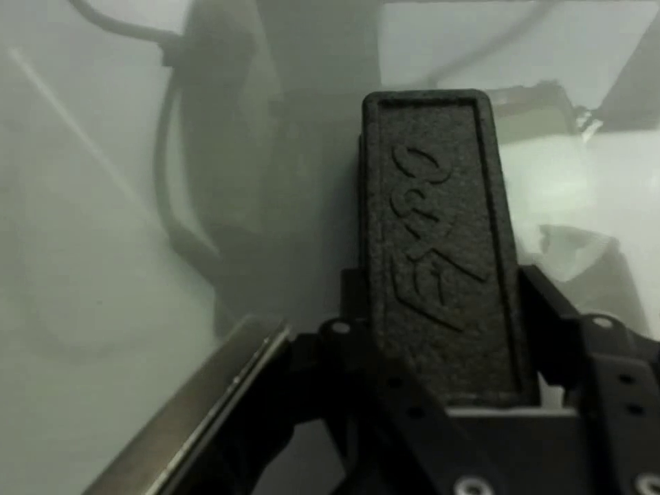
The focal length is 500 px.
depth from camera for the surface at 372,198
Answer:
16.7 cm.
Estimate depth: the surface at 460,227.
Answer:
16.1 cm.
From the camera, how far is the surface at 654,284?
Answer:
19.5 cm.
between the surface at 534,465 and the surface at 375,286 which is further from camera
Answer:
The surface at 375,286.
What's the additional depth of the surface at 385,313 compared with the surface at 463,452?
Answer:
7.5 cm.
How far is the surface at 460,227 away from the surface at 372,198?
Answer:
3.0 cm.
